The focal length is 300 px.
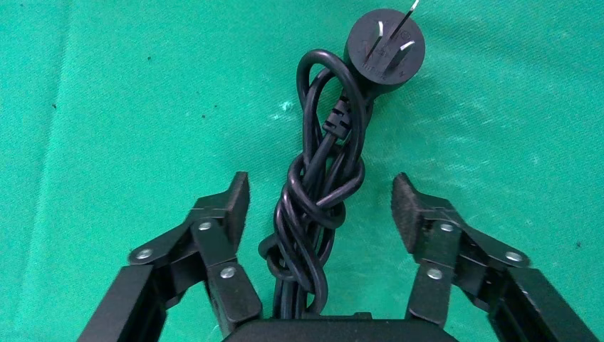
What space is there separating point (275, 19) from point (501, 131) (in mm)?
138

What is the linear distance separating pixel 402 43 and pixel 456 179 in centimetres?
8.5

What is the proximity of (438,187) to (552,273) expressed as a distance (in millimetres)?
80

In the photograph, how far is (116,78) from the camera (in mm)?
177

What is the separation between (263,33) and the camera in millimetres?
169

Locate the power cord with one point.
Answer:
(317, 206)

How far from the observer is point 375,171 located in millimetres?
176

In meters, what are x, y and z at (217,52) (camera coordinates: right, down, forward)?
(-0.045, -0.066, 0.172)

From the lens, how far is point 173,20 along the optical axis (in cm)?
17.1

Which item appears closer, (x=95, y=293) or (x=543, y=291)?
(x=543, y=291)

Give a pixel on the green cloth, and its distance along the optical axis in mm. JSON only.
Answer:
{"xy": [107, 106], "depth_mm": 179}

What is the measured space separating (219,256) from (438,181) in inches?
5.18

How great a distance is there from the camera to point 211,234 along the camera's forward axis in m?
0.11

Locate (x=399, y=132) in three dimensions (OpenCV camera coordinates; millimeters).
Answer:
(58, -22, 172)

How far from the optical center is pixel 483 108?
167 mm

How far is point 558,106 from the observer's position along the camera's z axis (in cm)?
16.4

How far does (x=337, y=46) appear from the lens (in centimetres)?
16.7

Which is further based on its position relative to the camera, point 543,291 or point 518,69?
point 518,69
